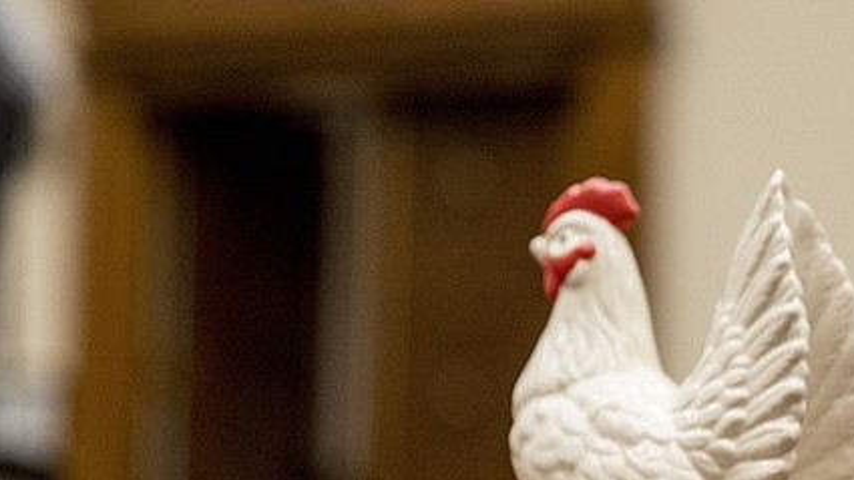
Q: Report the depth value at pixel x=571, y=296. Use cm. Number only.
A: 123.1
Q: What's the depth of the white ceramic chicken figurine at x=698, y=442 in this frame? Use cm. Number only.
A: 112.9
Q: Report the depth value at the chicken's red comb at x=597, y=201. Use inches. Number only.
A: 49.3
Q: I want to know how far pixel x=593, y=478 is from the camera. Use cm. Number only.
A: 116.2
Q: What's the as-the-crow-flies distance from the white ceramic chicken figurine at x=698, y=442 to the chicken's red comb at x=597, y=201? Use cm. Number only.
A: 16.3
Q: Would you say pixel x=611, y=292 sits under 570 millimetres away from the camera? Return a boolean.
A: False
